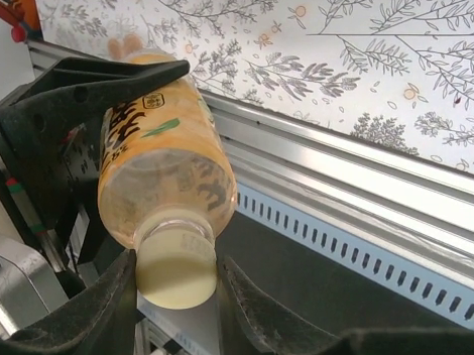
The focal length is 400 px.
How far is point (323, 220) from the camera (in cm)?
39.0
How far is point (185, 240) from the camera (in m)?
0.136
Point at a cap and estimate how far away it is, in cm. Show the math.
Location: (176, 257)
Opposite edges: (176, 228), (176, 309)
Apparent size = 309 - 228 = 81 px
Actual size: about 2.9 cm
Distance = focal length * actual size / apparent size = 400 * 2.9 / 81 = 14.3 cm
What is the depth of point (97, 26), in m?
0.519
